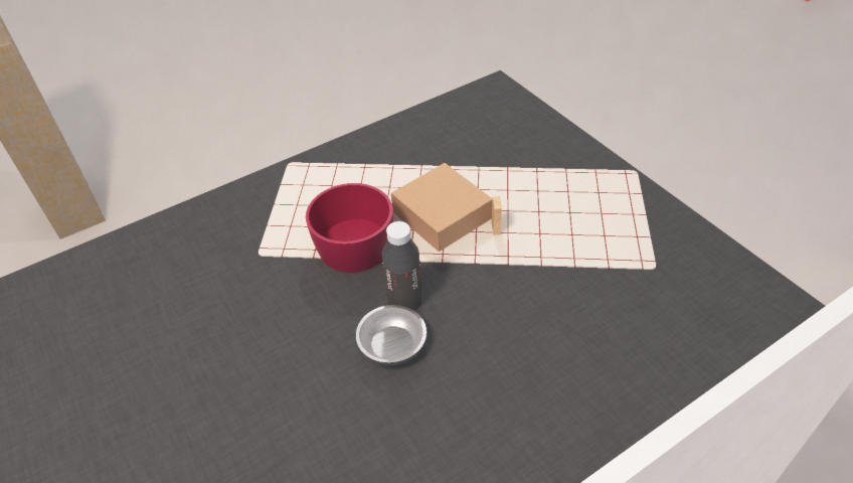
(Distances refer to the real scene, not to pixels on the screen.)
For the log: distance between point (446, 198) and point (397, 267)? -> 204 millimetres.
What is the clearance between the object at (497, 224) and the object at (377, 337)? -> 201 millimetres.
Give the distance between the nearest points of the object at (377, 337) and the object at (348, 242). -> 87 millimetres.
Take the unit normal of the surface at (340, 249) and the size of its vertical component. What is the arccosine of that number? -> 87 degrees.
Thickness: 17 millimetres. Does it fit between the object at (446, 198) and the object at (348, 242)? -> Yes.
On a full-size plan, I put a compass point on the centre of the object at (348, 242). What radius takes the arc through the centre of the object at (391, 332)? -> 194 millimetres.
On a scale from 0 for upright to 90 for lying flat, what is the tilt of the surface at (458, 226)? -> 1 degree.
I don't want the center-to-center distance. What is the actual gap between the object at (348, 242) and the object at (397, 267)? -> 45 millimetres.
